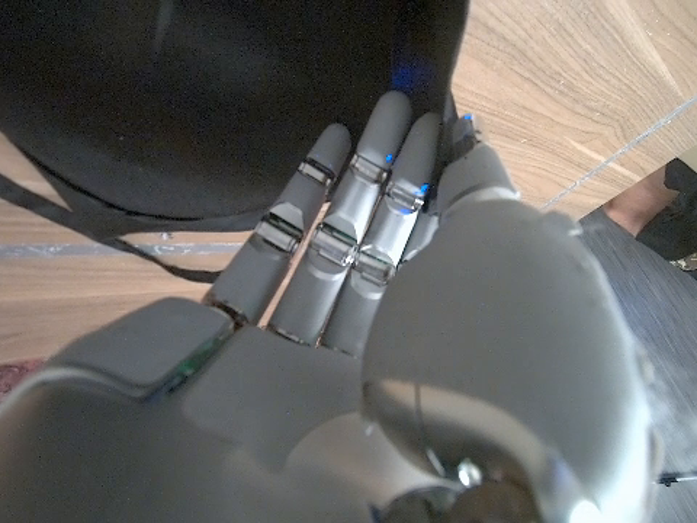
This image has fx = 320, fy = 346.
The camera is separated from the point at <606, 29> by 28.1 centimetres.
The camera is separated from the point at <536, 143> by 40.0 centimetres.
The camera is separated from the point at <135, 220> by 27.8 centimetres.
